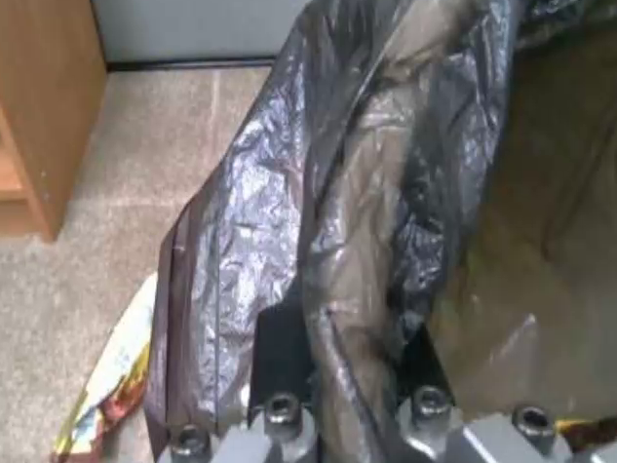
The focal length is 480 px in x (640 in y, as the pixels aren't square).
(1) Say the depth of the spot at (50, 62). (Unit: centimetres) Digits only.
Solution: 64.2
(2) What's the as-the-crow-flies distance from the spot at (50, 62) to the spot at (145, 189) in centimetres? Digits only.
Solution: 17.6
(3) depth of the spot at (73, 5)
(Unit: centimetres) Digits only.
Solution: 72.0
